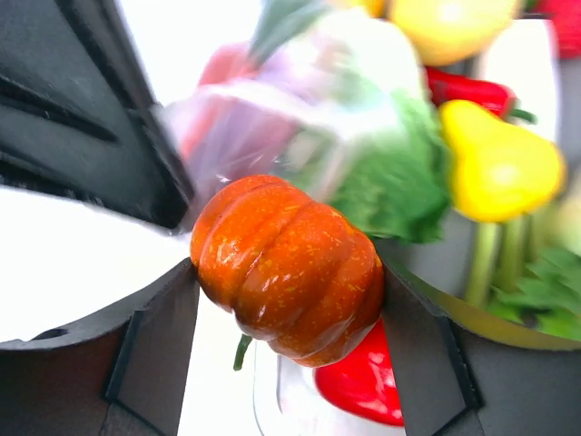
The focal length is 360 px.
**Question:** The red chili @ (358, 383) sideways from the fingers: how far? Report lengths in mm.
**Answer:** right by 44 mm

**Question:** What's the depth to the red chili @ (358, 383)? Report lengths in mm.
**Answer:** 234 mm

